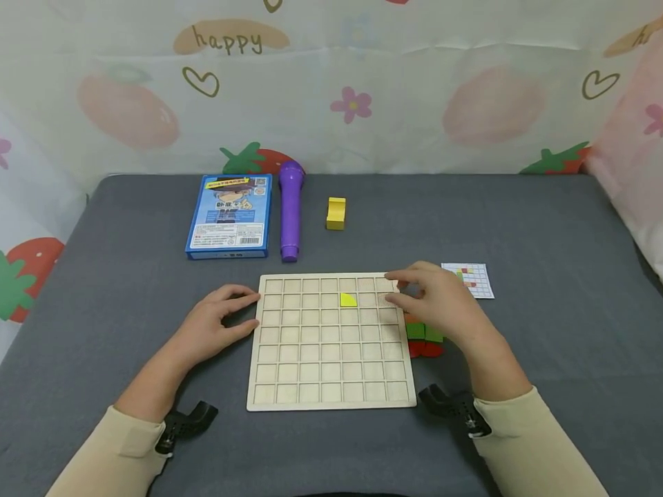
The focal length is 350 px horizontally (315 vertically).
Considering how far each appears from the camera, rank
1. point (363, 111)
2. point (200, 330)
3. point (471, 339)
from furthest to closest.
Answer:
point (363, 111)
point (200, 330)
point (471, 339)

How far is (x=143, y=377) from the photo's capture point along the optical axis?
0.430m

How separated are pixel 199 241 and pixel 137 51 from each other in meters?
0.316

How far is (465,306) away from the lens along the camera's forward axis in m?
0.413

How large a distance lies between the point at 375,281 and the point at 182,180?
487mm

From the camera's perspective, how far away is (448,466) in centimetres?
42.5

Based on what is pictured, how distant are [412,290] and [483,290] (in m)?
0.153

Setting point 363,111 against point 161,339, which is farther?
point 363,111

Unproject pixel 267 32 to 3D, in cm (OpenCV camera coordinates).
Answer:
(-8.7, -32.6, 48.3)

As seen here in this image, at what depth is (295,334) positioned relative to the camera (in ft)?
1.720

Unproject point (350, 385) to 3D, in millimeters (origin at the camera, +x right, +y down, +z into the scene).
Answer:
(26, 208, 482)

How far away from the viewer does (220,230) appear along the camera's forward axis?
604 millimetres

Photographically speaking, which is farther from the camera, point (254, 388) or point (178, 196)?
point (178, 196)

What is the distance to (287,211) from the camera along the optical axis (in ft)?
2.082

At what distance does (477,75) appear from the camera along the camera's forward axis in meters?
0.542

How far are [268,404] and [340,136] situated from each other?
1.652 ft

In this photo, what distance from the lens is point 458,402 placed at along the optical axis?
0.404m

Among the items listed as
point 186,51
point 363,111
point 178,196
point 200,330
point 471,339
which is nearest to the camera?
point 471,339

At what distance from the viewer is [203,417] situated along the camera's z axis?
1.436ft

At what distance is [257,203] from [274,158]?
12.5cm

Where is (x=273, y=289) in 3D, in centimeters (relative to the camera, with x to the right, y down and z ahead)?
(-9.2, 7.3, 56.8)

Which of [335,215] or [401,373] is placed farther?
[335,215]

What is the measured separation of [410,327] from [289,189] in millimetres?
347
